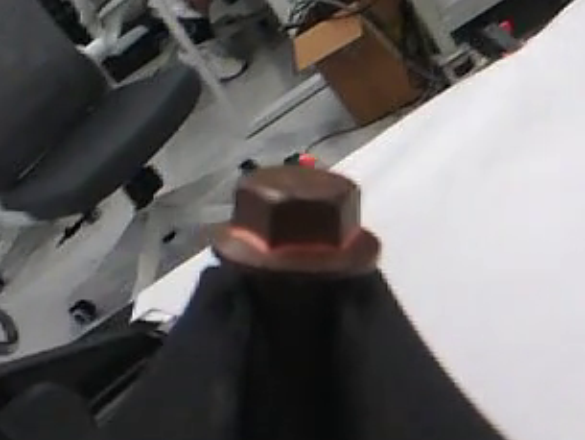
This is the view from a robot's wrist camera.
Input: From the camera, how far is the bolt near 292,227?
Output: It's 10 centimetres away.
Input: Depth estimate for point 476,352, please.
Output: 40 centimetres from the camera.
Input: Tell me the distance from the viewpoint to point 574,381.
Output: 36 centimetres, roughly.
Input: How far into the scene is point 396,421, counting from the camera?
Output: Around 9 centimetres.
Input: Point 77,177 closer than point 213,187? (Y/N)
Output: Y
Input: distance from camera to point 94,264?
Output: It's 239 centimetres away.
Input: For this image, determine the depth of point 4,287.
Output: About 267 centimetres.
